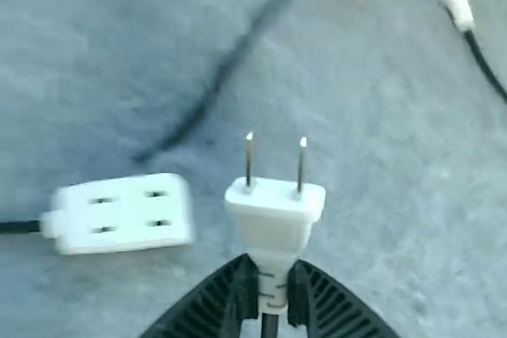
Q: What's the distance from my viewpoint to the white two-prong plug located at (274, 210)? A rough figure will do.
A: 12 cm.
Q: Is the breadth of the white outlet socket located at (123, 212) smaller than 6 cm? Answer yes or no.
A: Yes.
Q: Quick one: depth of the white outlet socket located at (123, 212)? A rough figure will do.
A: 18 cm.
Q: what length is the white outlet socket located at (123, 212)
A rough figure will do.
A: 7 cm.
